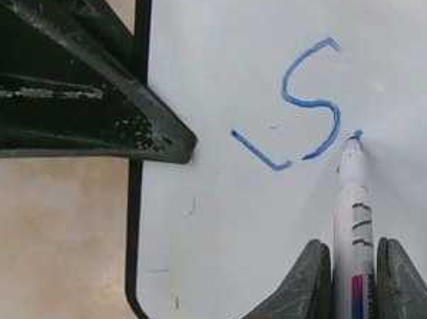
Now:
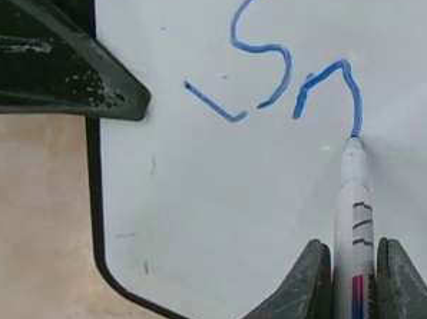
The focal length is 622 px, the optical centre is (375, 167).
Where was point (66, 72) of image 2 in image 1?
[116, 117]
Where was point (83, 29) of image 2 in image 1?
[135, 76]
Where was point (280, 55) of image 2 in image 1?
[329, 110]
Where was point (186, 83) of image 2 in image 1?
[234, 131]
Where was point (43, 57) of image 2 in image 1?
[95, 103]
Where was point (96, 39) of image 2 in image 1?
[147, 86]
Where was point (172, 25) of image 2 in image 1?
[224, 78]
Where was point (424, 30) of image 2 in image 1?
out of view
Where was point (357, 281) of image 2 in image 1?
on the gripper
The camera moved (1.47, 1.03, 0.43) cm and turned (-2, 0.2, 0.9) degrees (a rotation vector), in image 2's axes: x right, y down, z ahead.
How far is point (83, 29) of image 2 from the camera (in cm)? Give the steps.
Match in image 1: (135, 76)
Lens distortion: small
Without the rotation = (135, 76) rotated by (2, -0.2, -0.9) degrees = (130, 57)
Disparity in x = 130 - 83 = 47 px
Pixels from centre = 130 - 375 = -245 px
Depth = (focal length * move right - pixels from centre * move ahead) / disparity = (622 * 1.47 - (-245) * 0.43) / 47 = (914.34 - (-105.35)) / 47 = 1019.69 / 47 = 21.7 cm
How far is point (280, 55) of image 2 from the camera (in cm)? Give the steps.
Match in image 1: (329, 110)
Lens distortion: small
Without the rotation = (329, 110) rotated by (2, -0.2, -0.9) degrees = (326, 89)
Disparity in x = 326 - 280 = 46 px
Pixels from centre = 326 - 375 = -49 px
Depth = (focal length * move right - pixels from centre * move ahead) / disparity = (622 * 1.47 - (-49) * 0.43) / 46 = (914.34 - (-21.07)) / 46 = 935.41 / 46 = 20.3 cm
